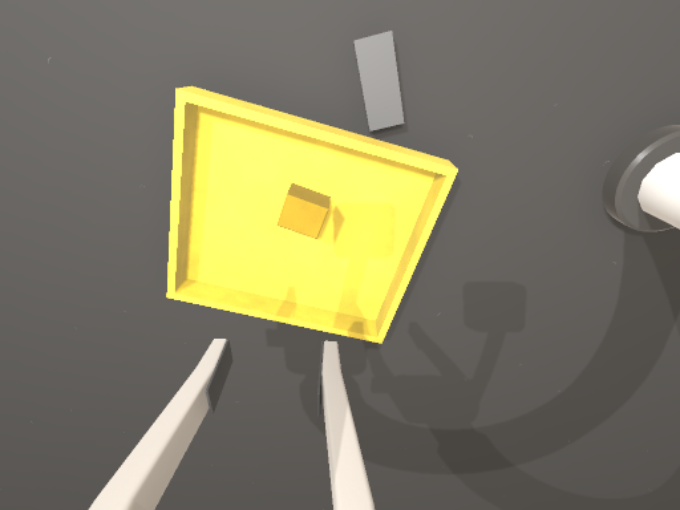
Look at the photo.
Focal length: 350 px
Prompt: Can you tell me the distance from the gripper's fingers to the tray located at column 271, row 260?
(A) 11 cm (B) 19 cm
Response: (B) 19 cm

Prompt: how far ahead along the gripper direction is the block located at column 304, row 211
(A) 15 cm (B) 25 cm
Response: (A) 15 cm

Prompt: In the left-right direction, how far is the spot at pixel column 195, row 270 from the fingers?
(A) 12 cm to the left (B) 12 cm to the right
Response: (A) 12 cm to the left

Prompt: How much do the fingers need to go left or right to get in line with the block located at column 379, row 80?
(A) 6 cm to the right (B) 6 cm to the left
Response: (A) 6 cm to the right

